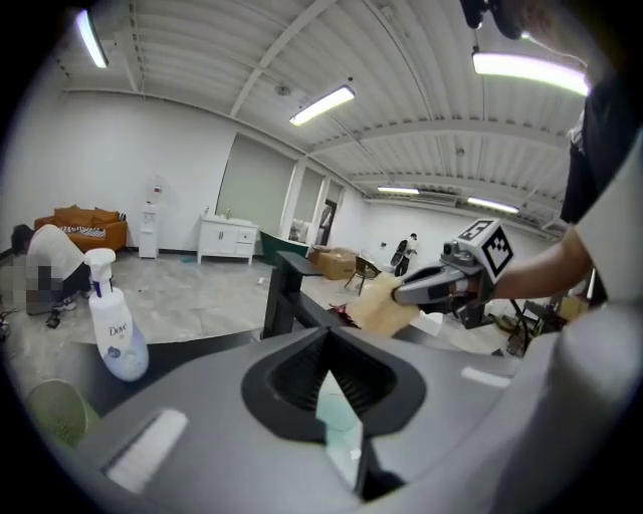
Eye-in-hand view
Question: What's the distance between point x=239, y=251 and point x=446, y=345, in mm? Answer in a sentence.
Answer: The straight-line distance between point x=239, y=251 and point x=446, y=345 is 3008 mm.

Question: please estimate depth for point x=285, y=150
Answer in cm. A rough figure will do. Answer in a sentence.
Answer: Point x=285, y=150 lies at roughly 307 cm from the camera.

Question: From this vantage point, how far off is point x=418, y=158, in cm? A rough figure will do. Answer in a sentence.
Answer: Point x=418, y=158 has a depth from the camera of 241 cm.

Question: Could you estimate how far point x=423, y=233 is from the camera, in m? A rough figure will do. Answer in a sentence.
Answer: The camera is separated from point x=423, y=233 by 4.09 m.

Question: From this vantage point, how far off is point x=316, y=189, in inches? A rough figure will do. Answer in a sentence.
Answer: In camera coordinates, point x=316, y=189 has a depth of 163 in.

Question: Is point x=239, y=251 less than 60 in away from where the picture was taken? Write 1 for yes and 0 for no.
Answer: 0

